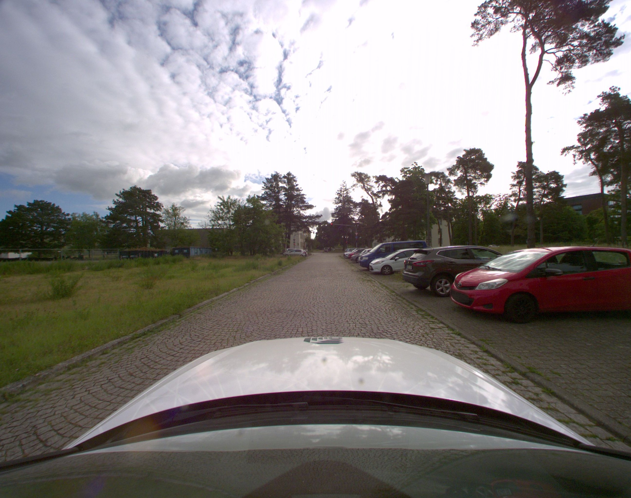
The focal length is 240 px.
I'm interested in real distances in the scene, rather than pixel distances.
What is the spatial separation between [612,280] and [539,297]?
1469 millimetres

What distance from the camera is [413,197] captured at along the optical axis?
4741 centimetres

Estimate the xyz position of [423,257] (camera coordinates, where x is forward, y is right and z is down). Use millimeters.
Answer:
(7640, 3360, 306)

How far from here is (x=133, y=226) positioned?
58447mm

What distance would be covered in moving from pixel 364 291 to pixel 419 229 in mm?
44957

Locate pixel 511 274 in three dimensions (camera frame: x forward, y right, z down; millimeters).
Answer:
(4924, 3998, 551)

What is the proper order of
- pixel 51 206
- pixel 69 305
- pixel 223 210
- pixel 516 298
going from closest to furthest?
pixel 516 298 < pixel 69 305 < pixel 223 210 < pixel 51 206

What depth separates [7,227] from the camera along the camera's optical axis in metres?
59.0

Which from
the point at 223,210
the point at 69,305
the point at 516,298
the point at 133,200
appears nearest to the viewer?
the point at 516,298

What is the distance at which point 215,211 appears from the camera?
3874 cm

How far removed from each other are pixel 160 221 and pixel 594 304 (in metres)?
80.3

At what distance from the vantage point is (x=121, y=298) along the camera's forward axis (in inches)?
307

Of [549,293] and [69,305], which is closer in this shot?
[549,293]

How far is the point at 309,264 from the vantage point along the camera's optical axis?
23.5 meters

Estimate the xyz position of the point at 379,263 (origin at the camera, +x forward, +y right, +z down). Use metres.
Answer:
(13.87, 3.52, 0.94)

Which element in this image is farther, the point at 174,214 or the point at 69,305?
the point at 174,214

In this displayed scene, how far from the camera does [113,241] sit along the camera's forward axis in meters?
55.8

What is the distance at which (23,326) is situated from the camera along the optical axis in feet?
15.8

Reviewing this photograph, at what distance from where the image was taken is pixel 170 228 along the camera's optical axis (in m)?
67.2

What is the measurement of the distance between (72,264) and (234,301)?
58.7ft

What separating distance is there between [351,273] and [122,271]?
17411 mm

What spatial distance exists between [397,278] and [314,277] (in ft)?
14.1
